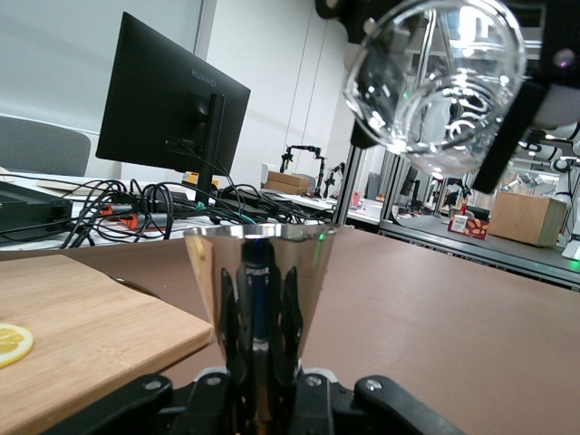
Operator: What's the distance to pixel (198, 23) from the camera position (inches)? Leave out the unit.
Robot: 112.9
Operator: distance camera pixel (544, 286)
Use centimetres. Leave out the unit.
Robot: 100.1
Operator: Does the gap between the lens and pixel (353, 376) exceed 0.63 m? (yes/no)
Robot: No.
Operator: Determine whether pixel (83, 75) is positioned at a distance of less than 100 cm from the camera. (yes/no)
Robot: No.
